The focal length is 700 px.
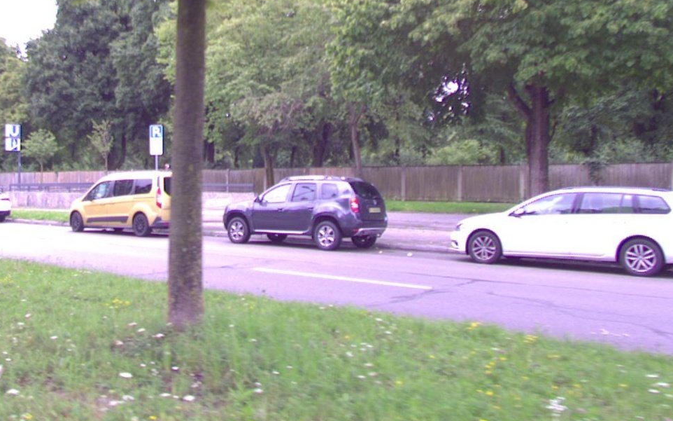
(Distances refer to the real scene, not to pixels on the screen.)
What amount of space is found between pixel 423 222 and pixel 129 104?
34441 mm

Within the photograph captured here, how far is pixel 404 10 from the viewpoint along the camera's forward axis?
711 inches

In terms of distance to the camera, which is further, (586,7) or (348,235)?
(586,7)

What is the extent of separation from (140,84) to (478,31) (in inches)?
1379

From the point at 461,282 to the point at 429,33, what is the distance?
29.4ft

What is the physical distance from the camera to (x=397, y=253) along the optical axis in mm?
16199

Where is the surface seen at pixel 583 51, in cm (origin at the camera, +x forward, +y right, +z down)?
(1771, 586, -375)

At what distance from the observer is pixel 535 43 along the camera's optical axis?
18.1 metres

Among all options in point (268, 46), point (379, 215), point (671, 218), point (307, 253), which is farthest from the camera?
point (268, 46)

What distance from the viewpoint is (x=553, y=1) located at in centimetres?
1918

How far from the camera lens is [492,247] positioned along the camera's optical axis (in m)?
13.8

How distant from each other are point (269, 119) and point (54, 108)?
32980mm

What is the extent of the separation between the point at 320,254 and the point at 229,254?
2.09m

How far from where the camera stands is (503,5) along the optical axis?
685 inches

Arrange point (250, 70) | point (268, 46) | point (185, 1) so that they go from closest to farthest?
point (185, 1), point (250, 70), point (268, 46)

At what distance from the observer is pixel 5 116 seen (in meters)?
61.0

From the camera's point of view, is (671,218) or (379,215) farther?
(379,215)

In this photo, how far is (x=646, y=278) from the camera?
12.3 metres

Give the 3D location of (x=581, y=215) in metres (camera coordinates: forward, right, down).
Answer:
(13.05, 4.22, 0.06)

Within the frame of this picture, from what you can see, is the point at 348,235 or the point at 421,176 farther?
the point at 421,176

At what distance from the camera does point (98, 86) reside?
181ft

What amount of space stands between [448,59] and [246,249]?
11576 millimetres

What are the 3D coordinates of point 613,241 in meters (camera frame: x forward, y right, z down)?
(12.72, 4.63, 0.48)
